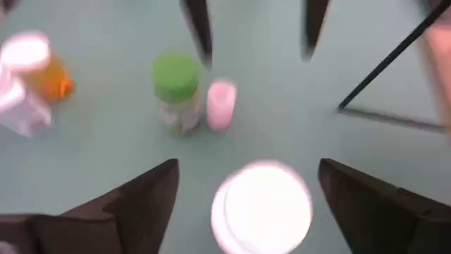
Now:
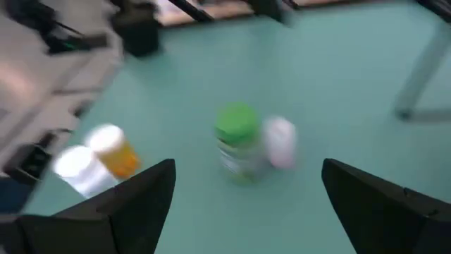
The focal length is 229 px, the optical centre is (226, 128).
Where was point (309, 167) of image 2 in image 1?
[243, 135]
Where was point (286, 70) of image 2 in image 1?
[258, 25]
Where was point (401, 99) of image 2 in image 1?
[349, 90]
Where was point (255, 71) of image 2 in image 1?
[226, 16]
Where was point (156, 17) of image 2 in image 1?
out of view
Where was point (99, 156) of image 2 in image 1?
[17, 73]
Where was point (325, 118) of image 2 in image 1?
[276, 90]
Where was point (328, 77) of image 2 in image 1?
[296, 47]
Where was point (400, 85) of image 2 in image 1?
[355, 76]
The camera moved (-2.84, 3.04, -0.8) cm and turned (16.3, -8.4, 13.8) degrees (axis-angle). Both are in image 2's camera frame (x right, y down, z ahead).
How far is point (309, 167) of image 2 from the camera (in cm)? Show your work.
Match in image 1: (243, 135)
Lens distortion: small
Corrected for the turn = (243, 135) rotated by (-16.3, 8.4, -13.8) degrees = (288, 194)
Parallax in y = 194 - 167 = 27 px
Pixels from centre = 194 - 128 = 66 px
Depth = (focal length × move down - pixels from centre × move ahead) / parallax = (229 × 3.04 - 66 × (-0.8)) / 27 = (696.16 - (-52.8)) / 27 = 748.96 / 27 = 27.7 cm
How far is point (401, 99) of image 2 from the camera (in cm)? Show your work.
Match in image 1: (349, 90)
Lens distortion: small
Corrected for the turn = (349, 90) rotated by (-16.3, 8.4, -13.8) degrees = (386, 120)
Parallax in y = 120 - 99 = 21 px
Pixels from centre = 120 - 128 = -8 px
Depth = (focal length × move down - pixels from centre × move ahead) / parallax = (229 × 3.04 - (-8) × (-0.8)) / 21 = (696.16 - 6.4) / 21 = 689.76 / 21 = 32.8 cm
